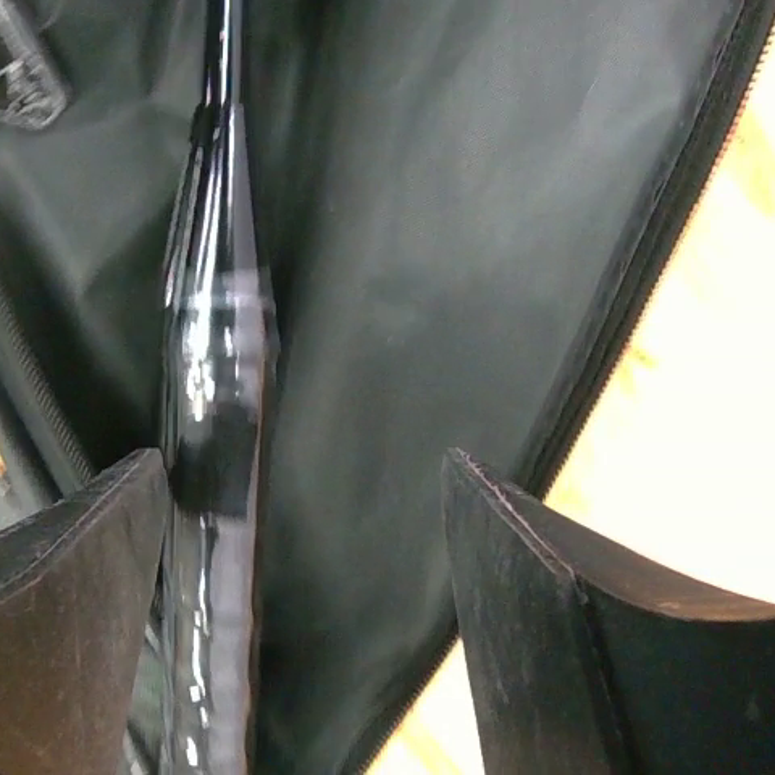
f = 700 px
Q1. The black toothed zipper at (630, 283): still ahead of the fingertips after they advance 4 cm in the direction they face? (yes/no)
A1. Yes

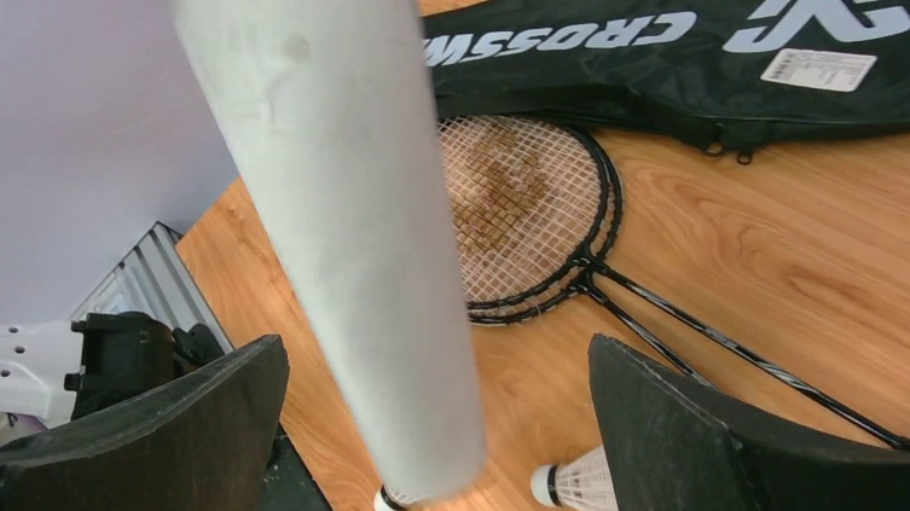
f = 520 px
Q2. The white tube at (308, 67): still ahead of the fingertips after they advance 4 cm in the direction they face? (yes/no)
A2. Yes

